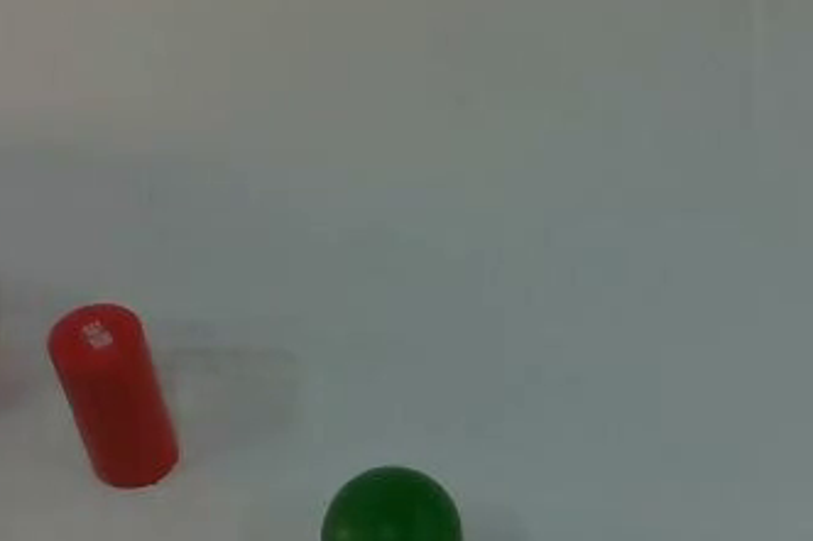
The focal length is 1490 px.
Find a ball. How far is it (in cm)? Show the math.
Pixel: (393, 534)
Opposite edges: (322, 537), (461, 537)
Apparent span = 461 - 322 = 139 px
Real span: about 4.3 cm
Distance = focal length * real span / apparent span = 1490 * 4.3 / 139 = 46.1 cm
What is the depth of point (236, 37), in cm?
67.0
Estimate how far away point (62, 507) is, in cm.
49.7
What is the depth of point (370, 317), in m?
0.557
